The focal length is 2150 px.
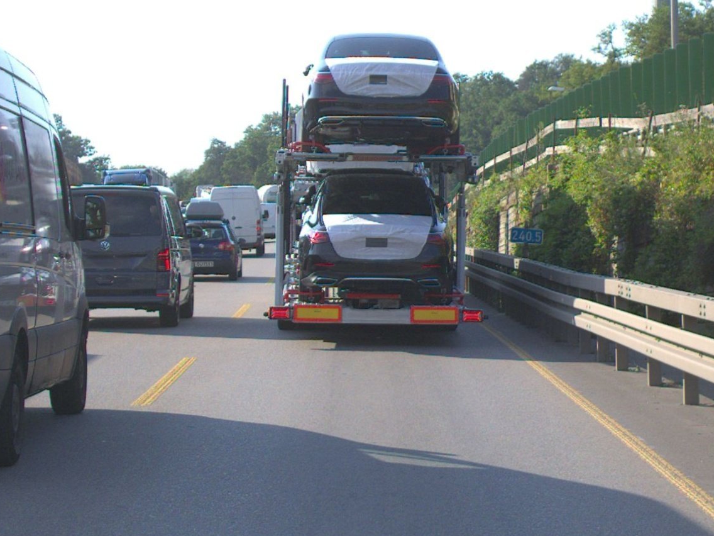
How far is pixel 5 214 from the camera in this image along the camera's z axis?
12037 mm

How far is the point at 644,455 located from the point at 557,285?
50.9 feet

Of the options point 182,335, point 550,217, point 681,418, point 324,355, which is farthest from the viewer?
point 550,217

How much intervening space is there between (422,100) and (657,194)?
5.64 m

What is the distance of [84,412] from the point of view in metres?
15.9

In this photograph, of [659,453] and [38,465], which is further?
[659,453]

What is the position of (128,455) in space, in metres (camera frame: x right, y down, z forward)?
(-1.46, 1.19, 13.82)

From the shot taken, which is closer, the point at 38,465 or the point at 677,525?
the point at 677,525

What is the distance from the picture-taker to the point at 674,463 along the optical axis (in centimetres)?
1390

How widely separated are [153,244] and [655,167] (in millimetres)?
7236

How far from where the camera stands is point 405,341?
2682cm

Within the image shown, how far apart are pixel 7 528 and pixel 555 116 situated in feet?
125

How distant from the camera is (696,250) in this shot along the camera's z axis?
26.8 m

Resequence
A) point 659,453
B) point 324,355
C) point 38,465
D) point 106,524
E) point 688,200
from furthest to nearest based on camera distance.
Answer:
point 688,200, point 324,355, point 659,453, point 38,465, point 106,524

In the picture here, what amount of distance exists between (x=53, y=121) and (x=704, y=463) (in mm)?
4829

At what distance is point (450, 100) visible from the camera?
81.2ft

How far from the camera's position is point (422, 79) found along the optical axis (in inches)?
973

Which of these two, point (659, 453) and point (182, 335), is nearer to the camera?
point (659, 453)

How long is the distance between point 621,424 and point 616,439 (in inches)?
43.1

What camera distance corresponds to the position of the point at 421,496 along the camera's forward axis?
472 inches

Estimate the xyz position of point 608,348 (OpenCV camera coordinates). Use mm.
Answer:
(2886, 910, 24684)

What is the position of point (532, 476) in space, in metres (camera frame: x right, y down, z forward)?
(1.06, 1.25, 12.99)

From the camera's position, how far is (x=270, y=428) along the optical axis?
52.3 ft
